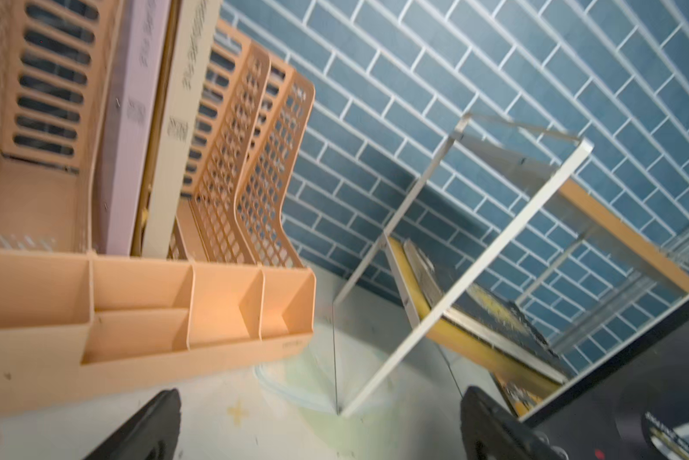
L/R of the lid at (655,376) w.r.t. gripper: right
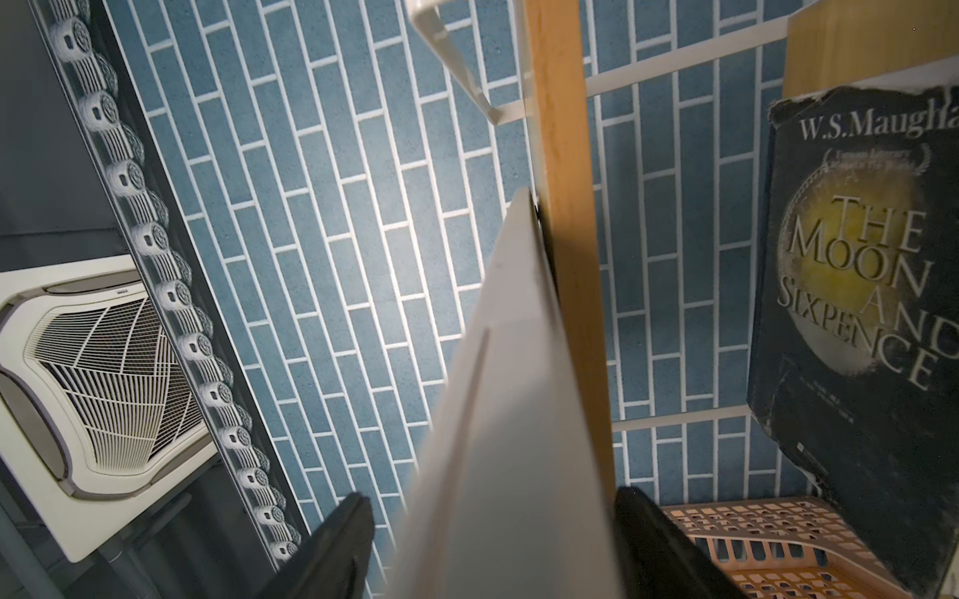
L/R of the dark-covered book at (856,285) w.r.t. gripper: right
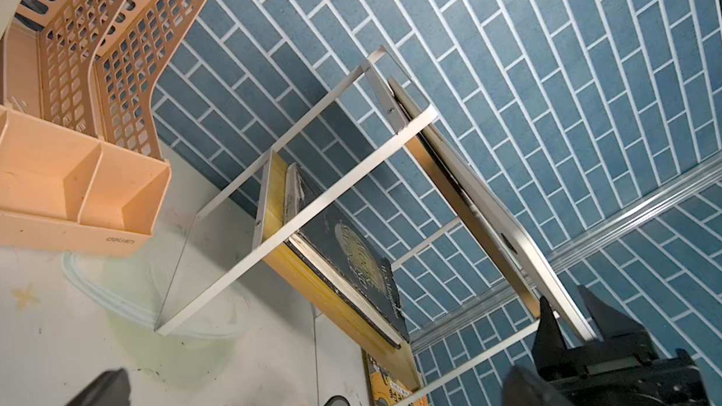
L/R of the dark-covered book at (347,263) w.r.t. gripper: right
